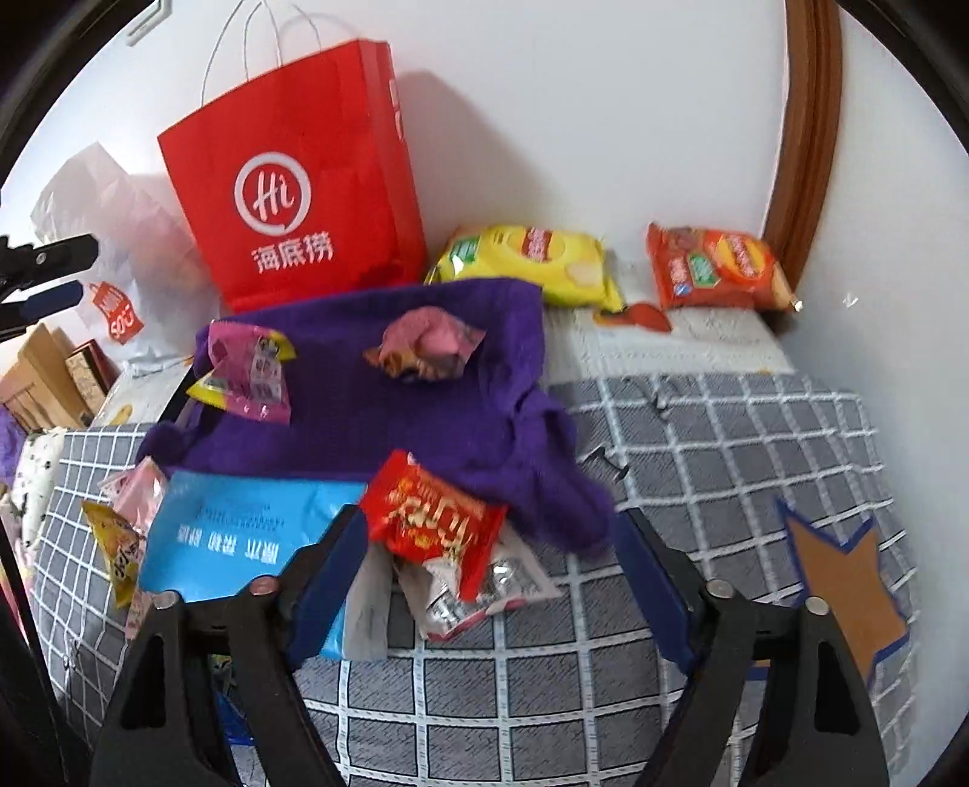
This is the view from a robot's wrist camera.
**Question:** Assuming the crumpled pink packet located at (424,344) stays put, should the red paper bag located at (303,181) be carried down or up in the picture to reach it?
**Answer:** down

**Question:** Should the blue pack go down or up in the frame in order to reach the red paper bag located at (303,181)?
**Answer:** up

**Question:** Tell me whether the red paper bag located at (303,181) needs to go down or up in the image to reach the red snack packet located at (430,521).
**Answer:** down

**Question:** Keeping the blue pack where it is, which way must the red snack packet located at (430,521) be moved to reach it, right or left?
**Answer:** left

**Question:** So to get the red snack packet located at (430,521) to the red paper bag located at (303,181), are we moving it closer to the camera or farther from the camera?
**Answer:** farther

